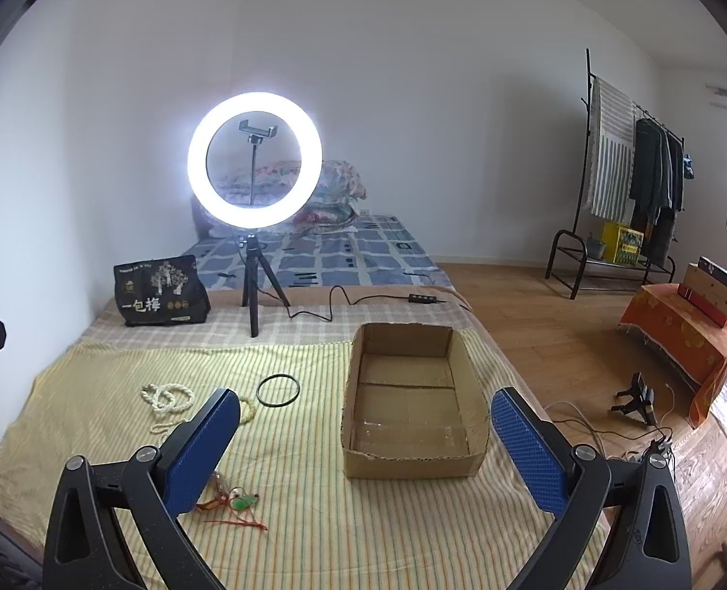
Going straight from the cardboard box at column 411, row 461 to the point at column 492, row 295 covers 1.460m.
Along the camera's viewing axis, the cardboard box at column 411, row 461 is 0.274m out.
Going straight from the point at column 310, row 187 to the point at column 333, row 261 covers 0.509m.
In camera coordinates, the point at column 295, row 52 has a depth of 1.293m.
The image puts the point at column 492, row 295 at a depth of 1.560m.
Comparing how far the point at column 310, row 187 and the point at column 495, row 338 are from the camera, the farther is the point at column 495, row 338.
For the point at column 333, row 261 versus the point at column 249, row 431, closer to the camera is the point at column 249, row 431.
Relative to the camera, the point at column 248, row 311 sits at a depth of 0.656m.
